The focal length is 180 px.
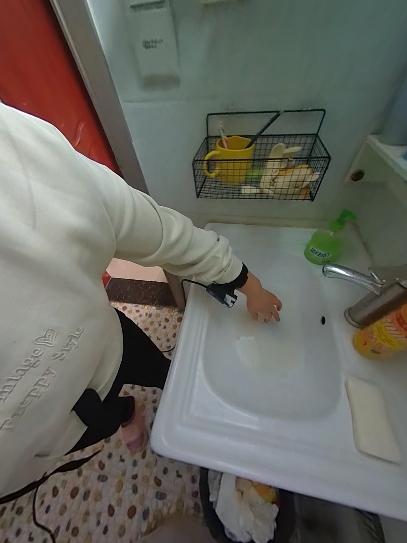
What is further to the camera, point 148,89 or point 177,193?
point 177,193

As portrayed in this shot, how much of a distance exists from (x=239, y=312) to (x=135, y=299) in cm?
110.6

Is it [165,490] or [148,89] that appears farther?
[165,490]

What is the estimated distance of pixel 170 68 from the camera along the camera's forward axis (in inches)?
14.99

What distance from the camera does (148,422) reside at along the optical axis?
96.9 centimetres

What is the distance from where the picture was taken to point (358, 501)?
25.7 centimetres

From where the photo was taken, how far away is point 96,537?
770mm

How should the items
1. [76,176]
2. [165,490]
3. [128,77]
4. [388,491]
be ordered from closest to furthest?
[76,176], [388,491], [128,77], [165,490]

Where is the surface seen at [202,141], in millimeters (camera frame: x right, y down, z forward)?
(-2, -336, 464)

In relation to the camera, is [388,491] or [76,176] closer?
[76,176]

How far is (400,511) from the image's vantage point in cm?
24.9

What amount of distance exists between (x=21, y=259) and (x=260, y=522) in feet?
2.775

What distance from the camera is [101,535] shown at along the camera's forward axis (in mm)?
769

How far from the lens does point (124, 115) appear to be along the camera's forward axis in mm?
454

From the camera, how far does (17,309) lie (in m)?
0.152

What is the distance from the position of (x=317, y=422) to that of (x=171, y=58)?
0.767 m

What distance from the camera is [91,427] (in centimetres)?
87.6

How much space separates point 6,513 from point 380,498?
151.2 centimetres

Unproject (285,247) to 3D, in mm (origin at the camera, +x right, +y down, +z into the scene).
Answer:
(277, -82, 610)

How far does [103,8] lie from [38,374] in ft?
1.939

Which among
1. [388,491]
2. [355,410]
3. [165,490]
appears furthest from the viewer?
[165,490]

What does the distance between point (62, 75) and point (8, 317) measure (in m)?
0.572

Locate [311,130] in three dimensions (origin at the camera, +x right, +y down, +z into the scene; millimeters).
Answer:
(257, -336, 428)
